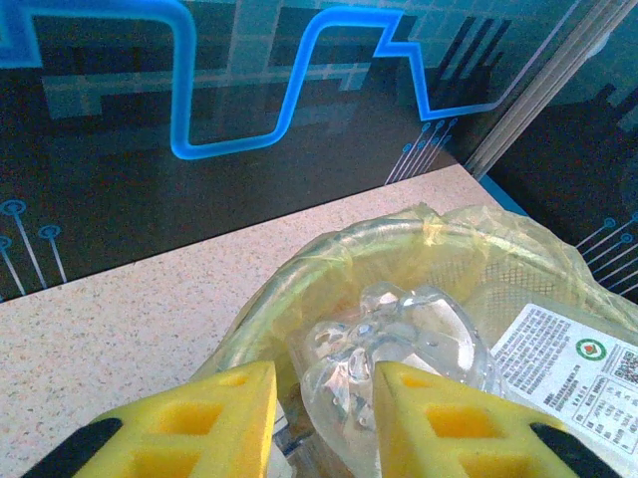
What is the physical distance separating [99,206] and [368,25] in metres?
0.31

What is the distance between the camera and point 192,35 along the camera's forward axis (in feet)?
0.94

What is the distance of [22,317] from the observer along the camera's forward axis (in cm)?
37.7

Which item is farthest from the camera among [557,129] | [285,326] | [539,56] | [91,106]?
[557,129]

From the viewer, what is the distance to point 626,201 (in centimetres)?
66.5

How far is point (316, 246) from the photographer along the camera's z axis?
7.34 inches

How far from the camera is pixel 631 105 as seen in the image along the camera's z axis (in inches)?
24.50

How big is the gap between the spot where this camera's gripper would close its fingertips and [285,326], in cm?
8.1

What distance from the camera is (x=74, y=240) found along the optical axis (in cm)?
37.5

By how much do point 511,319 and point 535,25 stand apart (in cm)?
53.4

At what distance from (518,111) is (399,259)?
66.7cm

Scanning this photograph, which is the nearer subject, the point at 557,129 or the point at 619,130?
the point at 619,130

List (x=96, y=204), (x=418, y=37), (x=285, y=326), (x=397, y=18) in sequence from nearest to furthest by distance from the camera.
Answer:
(x=285, y=326) < (x=96, y=204) < (x=397, y=18) < (x=418, y=37)

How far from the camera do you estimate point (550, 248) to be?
234 mm

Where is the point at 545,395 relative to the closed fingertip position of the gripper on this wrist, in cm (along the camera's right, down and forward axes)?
(10.4, 3.9, 8.5)

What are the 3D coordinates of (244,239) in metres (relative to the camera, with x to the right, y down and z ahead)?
(-0.100, 0.001, 0.522)

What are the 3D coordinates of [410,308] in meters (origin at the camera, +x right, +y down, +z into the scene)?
(0.039, 0.030, 0.165)

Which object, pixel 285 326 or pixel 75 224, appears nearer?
pixel 285 326

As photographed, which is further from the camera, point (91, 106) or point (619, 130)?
point (619, 130)

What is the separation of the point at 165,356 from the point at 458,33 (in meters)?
0.50

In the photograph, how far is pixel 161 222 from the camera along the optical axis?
0.43 m

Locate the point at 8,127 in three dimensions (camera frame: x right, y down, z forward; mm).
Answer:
(-213, -76, 264)

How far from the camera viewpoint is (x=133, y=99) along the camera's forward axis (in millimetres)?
299

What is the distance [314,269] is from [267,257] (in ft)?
1.14

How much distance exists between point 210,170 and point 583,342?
0.35m

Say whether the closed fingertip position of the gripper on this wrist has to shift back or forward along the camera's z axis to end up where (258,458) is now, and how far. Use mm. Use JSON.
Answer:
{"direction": "back", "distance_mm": 18}

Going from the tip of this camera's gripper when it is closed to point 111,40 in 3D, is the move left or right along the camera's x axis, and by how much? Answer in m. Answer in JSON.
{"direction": "left", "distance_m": 0.141}
